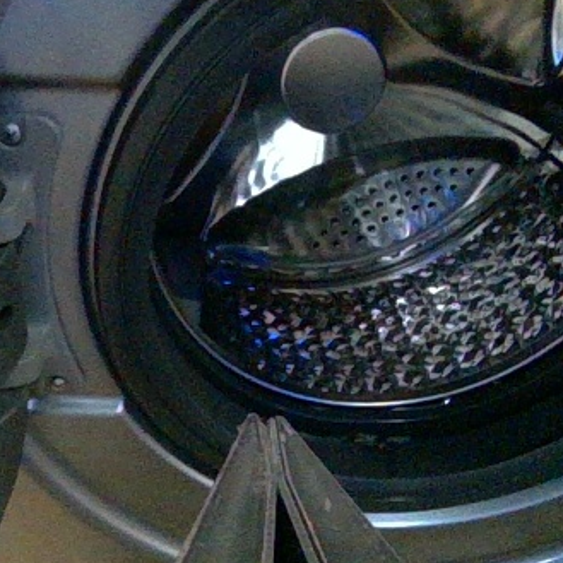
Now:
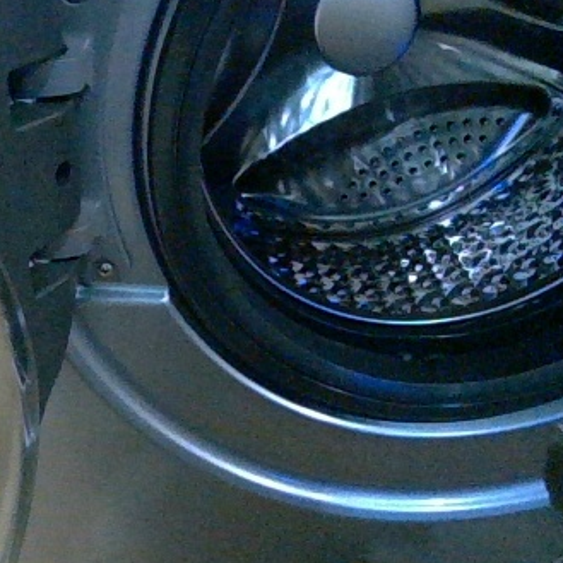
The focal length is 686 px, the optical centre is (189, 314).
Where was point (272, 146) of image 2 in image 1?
[242, 200]
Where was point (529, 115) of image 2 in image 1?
[499, 166]
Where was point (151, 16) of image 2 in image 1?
[91, 156]
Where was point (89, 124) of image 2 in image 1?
[33, 255]
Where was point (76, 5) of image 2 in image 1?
[13, 149]
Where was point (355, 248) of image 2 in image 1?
[328, 297]
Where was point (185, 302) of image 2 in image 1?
[140, 409]
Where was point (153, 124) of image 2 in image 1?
[98, 252]
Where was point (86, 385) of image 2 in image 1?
[43, 490]
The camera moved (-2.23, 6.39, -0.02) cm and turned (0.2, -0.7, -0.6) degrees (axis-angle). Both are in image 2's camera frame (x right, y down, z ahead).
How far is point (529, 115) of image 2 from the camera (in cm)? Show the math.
Same point in image 1: (499, 166)
Lens distortion: small
Corrected for the turn = (499, 166) rotated by (-0.2, 0.7, 0.6) degrees = (510, 171)
Shift in y = 171 − 115 = 56 px
Pixels from centre = 171 − 314 = -143 px
Depth = (focal length × move down − pixels from centre × move ahead) ÷ shift = (686 × 6.39 − (-143) × (-0.02)) ÷ 56 = (4383.54 − 2.86) ÷ 56 = 4380.68 ÷ 56 = 78.2 cm
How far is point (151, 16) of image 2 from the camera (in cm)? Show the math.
Same point in image 1: (91, 156)
Lens distortion: small
Corrected for the turn = (91, 156) rotated by (-0.2, 0.7, 0.6) degrees = (101, 158)
Shift in y = 158 − 16 = 142 px
Pixels from centre = 158 − 314 = -156 px
Depth = (focal length × move down − pixels from centre × move ahead) ÷ shift = (686 × 6.39 − (-156) × (-0.02)) ÷ 142 = (4383.54 − 3.12) ÷ 142 = 4380.42 ÷ 142 = 30.8 cm
